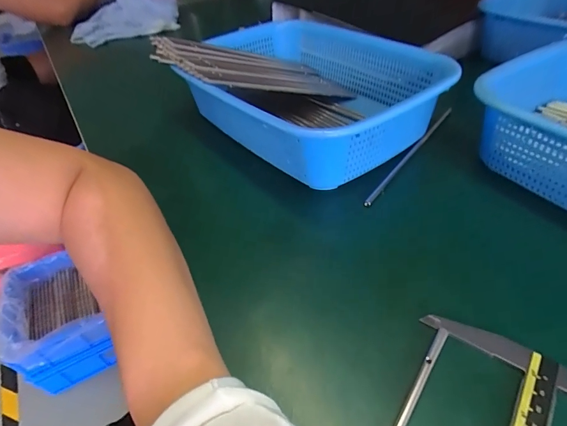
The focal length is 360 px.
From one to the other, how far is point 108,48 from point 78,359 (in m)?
0.715

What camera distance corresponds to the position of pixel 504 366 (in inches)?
8.08

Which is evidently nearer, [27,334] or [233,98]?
[233,98]

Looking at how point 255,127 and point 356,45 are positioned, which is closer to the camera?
point 255,127

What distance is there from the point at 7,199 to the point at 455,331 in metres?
0.294

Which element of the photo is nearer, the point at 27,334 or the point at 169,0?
the point at 169,0

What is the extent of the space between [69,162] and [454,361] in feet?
0.933

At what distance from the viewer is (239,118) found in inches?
12.77

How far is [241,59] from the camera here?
0.405 m

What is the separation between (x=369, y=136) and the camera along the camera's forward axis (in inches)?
11.70

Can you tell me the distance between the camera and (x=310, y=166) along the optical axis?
12.43 inches

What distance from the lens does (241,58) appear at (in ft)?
1.331

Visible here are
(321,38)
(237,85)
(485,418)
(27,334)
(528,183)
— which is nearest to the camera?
(485,418)

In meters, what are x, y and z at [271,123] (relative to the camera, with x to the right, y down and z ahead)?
(-0.010, -0.072, 0.290)

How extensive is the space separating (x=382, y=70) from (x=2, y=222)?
38.5cm

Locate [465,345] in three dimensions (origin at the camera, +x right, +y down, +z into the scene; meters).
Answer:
(0.111, 0.080, 0.218)

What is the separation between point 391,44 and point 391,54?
1.4 cm

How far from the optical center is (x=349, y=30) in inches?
15.87

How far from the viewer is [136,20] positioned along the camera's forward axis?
0.648 m

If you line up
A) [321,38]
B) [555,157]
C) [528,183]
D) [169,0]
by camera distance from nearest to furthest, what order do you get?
[555,157], [528,183], [321,38], [169,0]

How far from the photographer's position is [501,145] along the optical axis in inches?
11.97

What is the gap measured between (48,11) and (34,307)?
27.18 inches

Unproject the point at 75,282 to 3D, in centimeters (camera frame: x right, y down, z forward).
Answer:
(-55.5, 18.5, 96.0)
